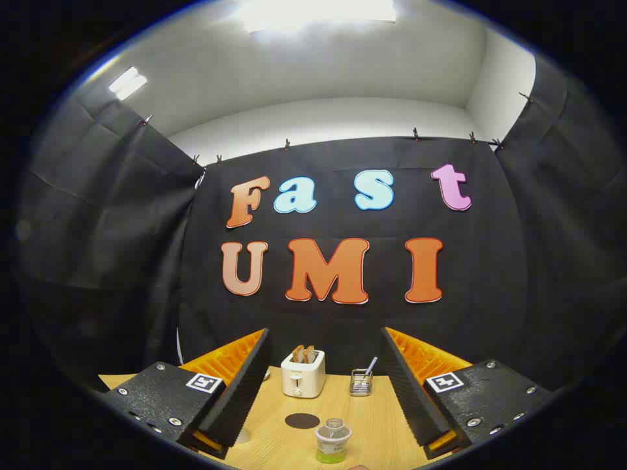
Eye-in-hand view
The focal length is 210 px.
What distance separates the white toaster near <302, 374> from the camera in meters? Leave out the unit. Answer: 0.501
What's the straight distance from the white toaster near <302, 374> over to the spot at <328, 265> in meters? Leave out the unit. Answer: 0.488
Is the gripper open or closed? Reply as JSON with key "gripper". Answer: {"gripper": "open"}
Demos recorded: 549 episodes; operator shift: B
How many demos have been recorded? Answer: 549 episodes have been recorded.
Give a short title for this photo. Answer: Toaster below Fast UMI letters
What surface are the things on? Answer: A light wooden table
